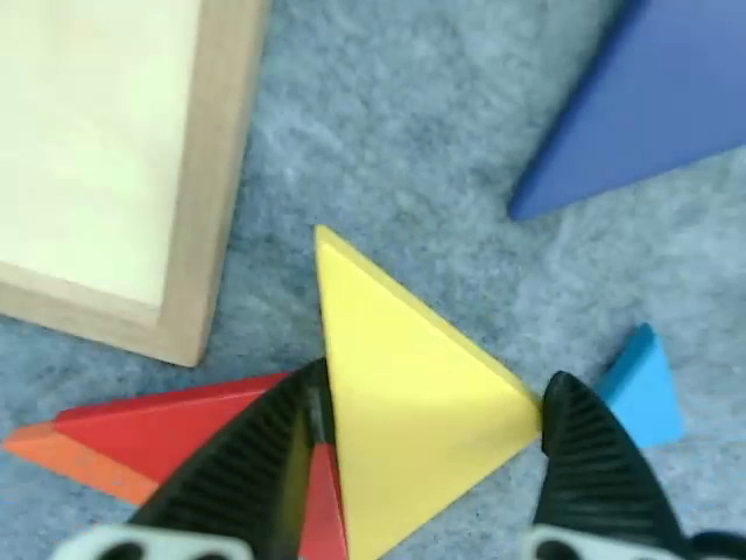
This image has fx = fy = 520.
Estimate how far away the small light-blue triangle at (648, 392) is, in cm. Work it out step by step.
True span: about 2.7 cm
Opposite edges: (618, 352), (681, 435)
Span in the image = sqrt((681 - 618)^2 + (435 - 352)^2) = 104 px
Distance from the camera = focal length * true span / span in the image = 520 * 2.7 / 104 = 13.5 cm
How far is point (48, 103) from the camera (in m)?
0.107
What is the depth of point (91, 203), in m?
0.117
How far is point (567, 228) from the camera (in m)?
0.117
